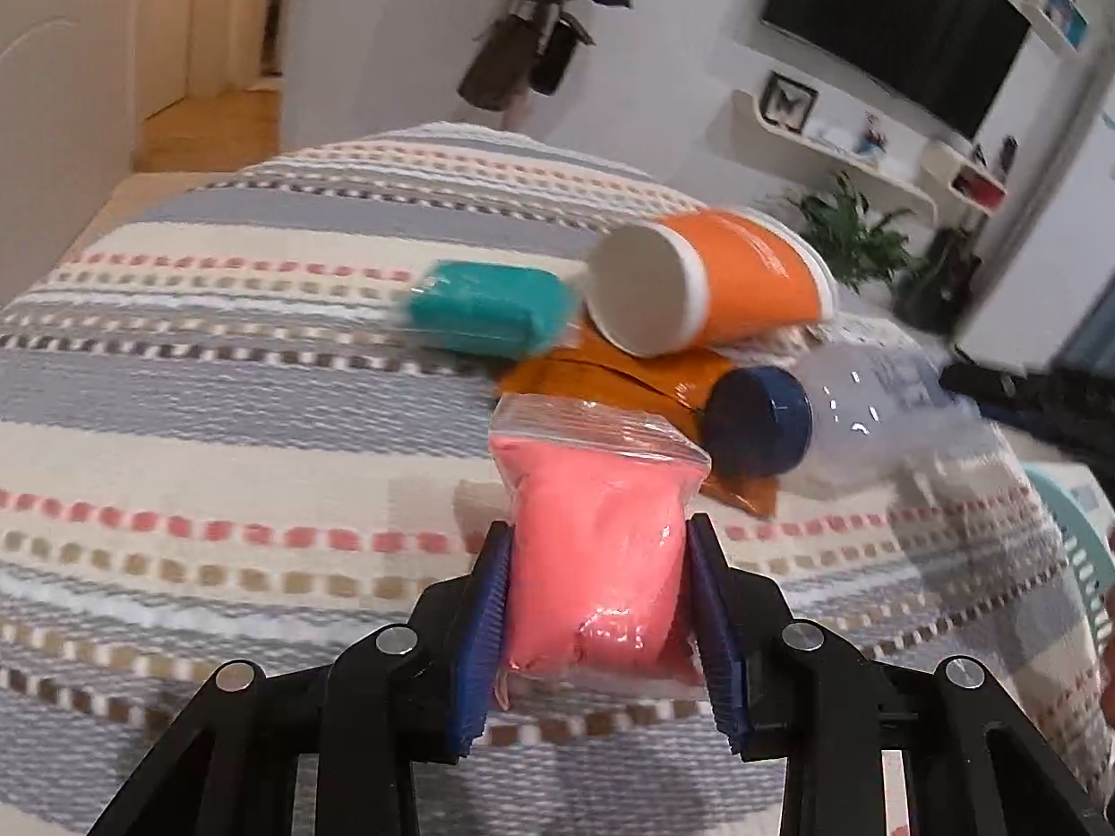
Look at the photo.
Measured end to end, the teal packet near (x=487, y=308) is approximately 61 mm.
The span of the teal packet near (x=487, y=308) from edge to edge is 35 mm.
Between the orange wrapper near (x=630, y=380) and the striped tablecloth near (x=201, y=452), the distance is 154 mm.
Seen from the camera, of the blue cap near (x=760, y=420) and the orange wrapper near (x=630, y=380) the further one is the orange wrapper.
